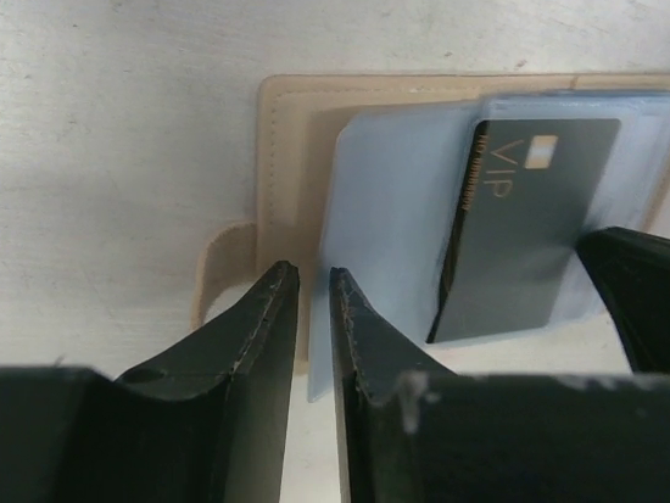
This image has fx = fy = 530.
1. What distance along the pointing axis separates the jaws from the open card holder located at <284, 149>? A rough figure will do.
The forward distance from the fingertips along the gripper's axis to the open card holder located at <284, 149> is 0.02m.
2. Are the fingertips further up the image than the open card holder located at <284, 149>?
No.
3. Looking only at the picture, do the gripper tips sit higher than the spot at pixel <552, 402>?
Yes.
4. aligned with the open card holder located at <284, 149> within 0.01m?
no
